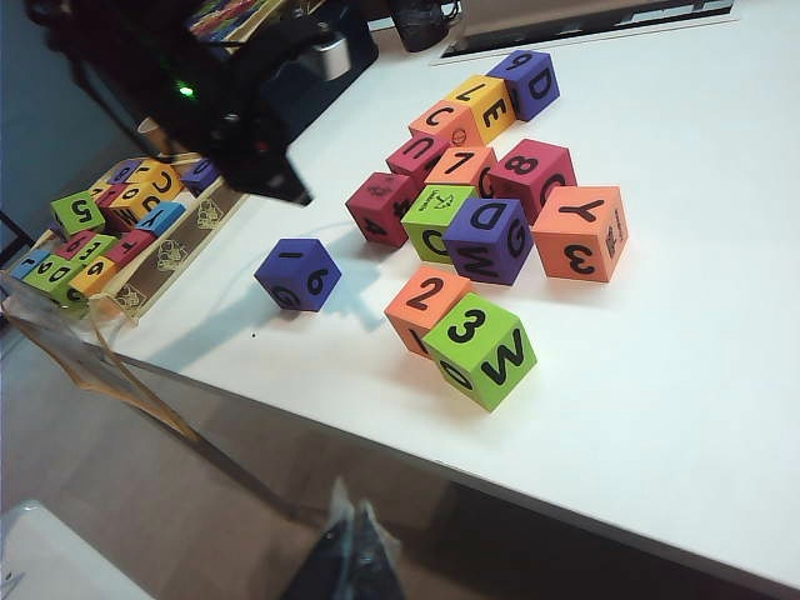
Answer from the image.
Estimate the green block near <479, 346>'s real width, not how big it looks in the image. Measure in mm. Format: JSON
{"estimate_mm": 66}
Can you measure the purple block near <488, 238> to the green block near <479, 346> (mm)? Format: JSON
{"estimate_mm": 106}
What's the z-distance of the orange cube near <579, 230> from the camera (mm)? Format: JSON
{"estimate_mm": 405}
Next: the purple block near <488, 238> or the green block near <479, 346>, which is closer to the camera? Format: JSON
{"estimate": "green block"}
